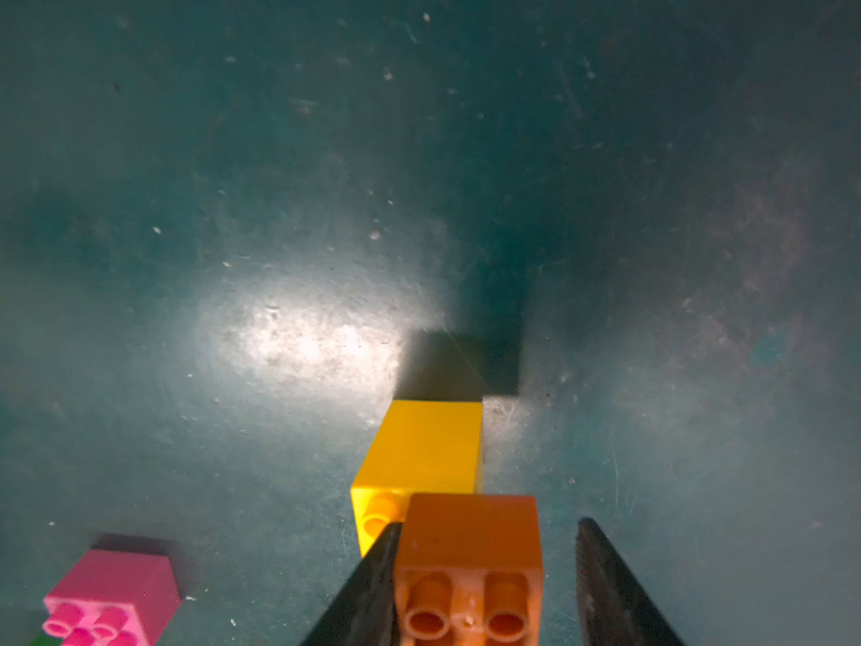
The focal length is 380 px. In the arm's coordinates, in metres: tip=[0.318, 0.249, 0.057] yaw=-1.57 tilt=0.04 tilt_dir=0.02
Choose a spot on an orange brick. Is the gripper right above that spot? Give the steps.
Orange brick: at (468, 540)
Where the gripper would land: (479, 546)
Gap right in the image ≈ -0.002 m
Gap up in the image ≈ 0.018 m
Image right, in the arm's axes = (cos(yaw), sin(yaw)) = (cos(-1.57), sin(-1.57)) = (0.001, -1.000)
Image up, in the arm's axes = (-sin(yaw), cos(yaw)) = (1.000, 0.001)
Move = gap right * image right + gap up * image up = -0.002 * (0.001, -1.000) + 0.018 * (1.000, 0.001) = (0.018, 0.002) m
Goal = tip + move = (0.318, 0.249) + (0.018, 0.002) = (0.336, 0.251) m
Distance to move = sqrt(0.018^2 + 0.002^2) = 0.018 m
Lined up (within 0.02 m)? 0.018 < 0.02, so yes
